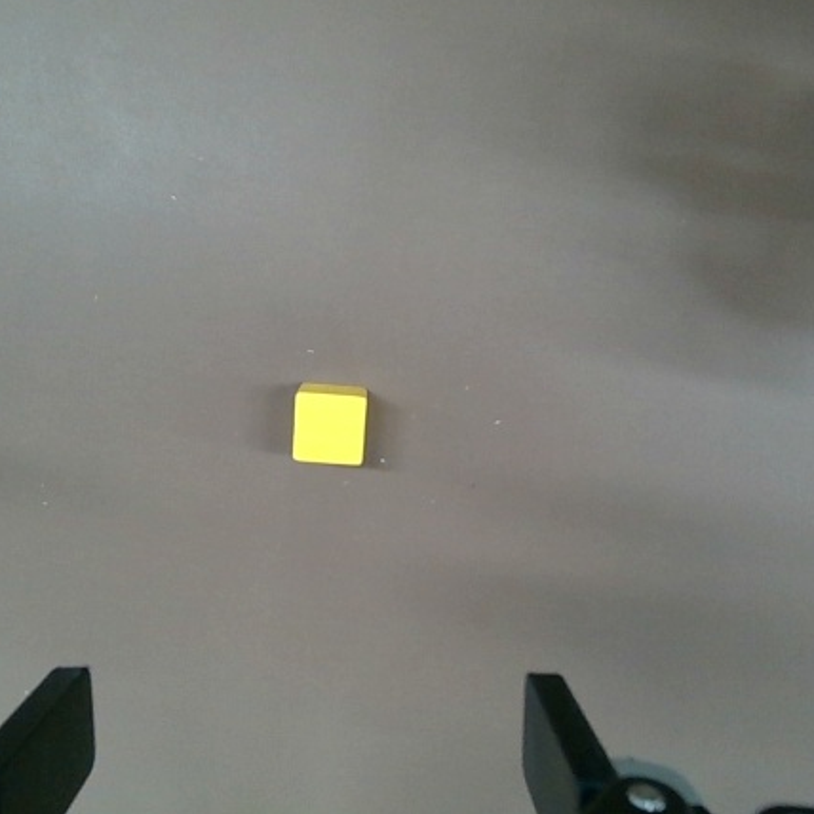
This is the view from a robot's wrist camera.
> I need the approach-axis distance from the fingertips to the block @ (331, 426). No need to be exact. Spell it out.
Thirty-six centimetres.
